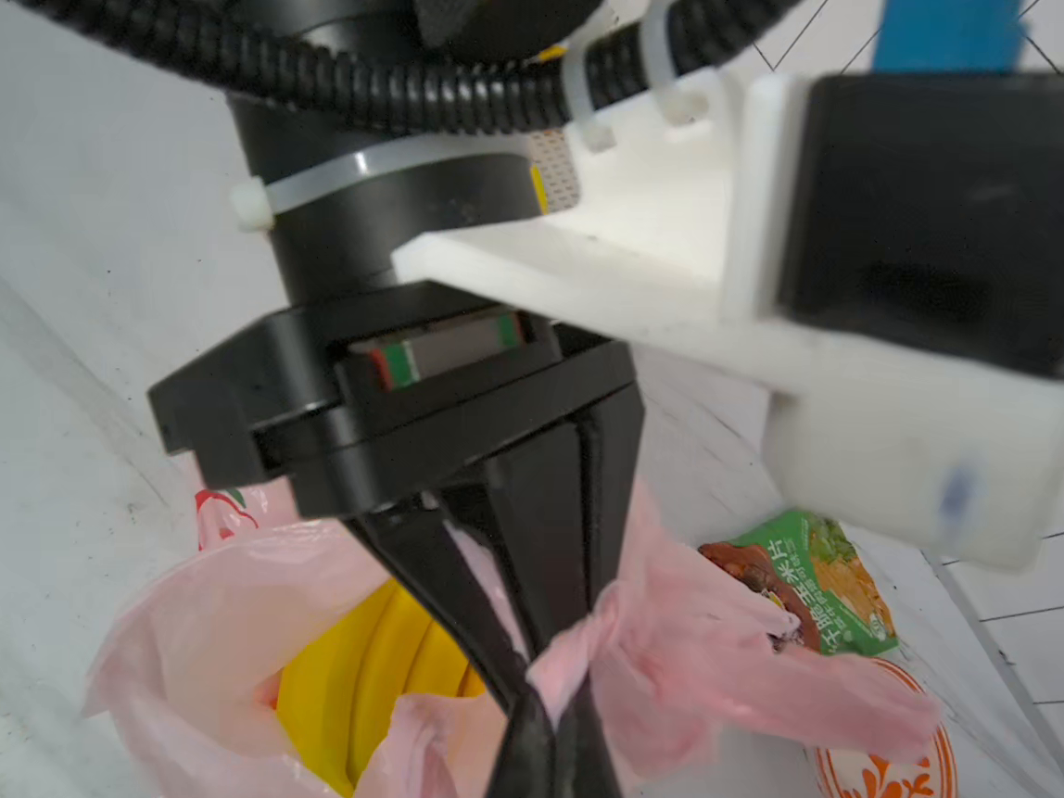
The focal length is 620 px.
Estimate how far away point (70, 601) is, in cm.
35.0
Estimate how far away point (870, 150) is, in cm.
6.1
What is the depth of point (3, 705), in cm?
32.2
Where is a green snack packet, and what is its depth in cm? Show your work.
Pixel: (792, 558)
Opposite edges: (758, 527), (893, 647)
Span in the image = sqrt((893 - 758)^2 + (647 - 527)^2) = 181 px
True span: about 14.5 cm
Distance = focal length * true span / span in the image = 620 * 14.5 / 181 = 49.7 cm
